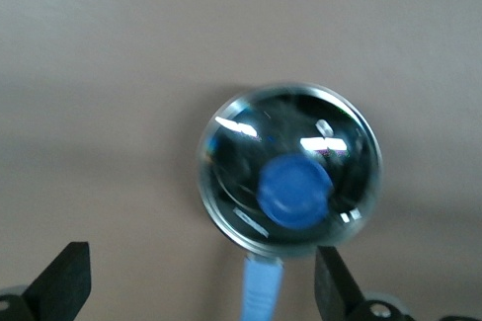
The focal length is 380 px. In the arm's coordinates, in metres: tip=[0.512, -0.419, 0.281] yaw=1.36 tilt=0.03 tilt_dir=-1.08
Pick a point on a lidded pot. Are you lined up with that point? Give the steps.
Lidded pot: pixel (234, 178)
Where the gripper would land: (221, 164)
Gap right in the image ≈ 0.013 m
Gap up in the image ≈ -0.016 m
Image right, in the arm's axes = (cos(yaw), sin(yaw)) = (cos(1.36), sin(1.36)) = (0.209, 0.978)
Image up, in the arm's axes = (-sin(yaw), cos(yaw)) = (-0.978, 0.209)
Move = gap right × image right + gap up × image up = 0.013 × (0.209, 0.978) + (-0.016) × (-0.978, 0.209) = (0.018, 0.009) m
Target = tip + move = (0.512, -0.419) + (0.018, 0.009) = (0.530, -0.410) m
Length of the move = √(0.018² + 0.009²) = 0.02012 m
Lined up (within 0.02 m)? 0.02012 ≥ 0.02, so no
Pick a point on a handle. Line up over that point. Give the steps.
Handle: pixel (260, 306)
Where the gripper would land: (221, 164)
Gap right in the image ≈ 0.035 m
Gap up in the image ≈ -0.145 m
Image right, in the arm's axes = (cos(yaw), sin(yaw)) = (cos(1.36), sin(1.36)) = (0.209, 0.978)
Image up, in the arm's axes = (-sin(yaw), cos(yaw)) = (-0.978, 0.209)
Move = gap right × image right + gap up × image up = 0.035 × (0.209, 0.978) + (-0.145) × (-0.978, 0.209) = (0.149, 0.004) m
Target = tip + move = (0.512, -0.419) + (0.149, 0.004) = (0.661, -0.415) m
Length of the move = √(0.149² + 0.004²) = 0.149 m
Lined up before the move (within 0.02 m)? 0.149 ≥ 0.02, so no
